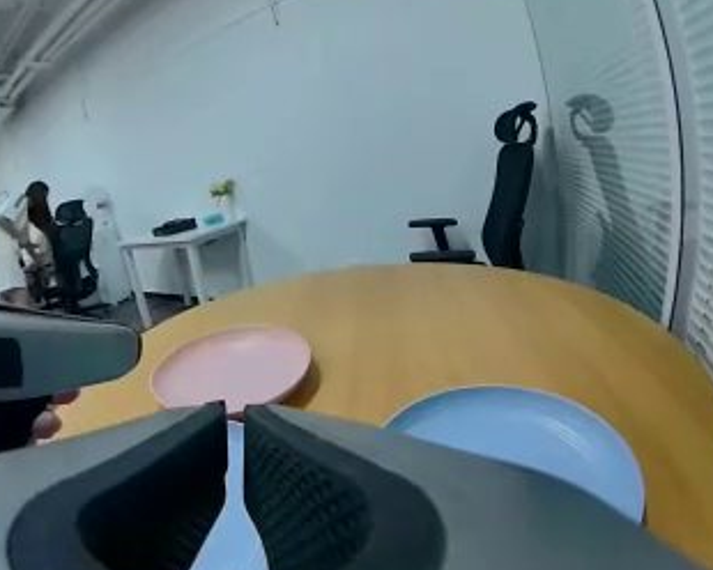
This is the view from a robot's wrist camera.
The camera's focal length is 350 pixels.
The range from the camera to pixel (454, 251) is 4.9 feet.
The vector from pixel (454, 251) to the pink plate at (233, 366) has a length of 3.8 feet.
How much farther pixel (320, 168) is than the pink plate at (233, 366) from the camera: 5.4 feet.
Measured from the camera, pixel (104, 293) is 10.6 feet away.
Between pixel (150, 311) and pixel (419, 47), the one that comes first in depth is pixel (419, 47).
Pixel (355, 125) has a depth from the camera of 6.7 feet.
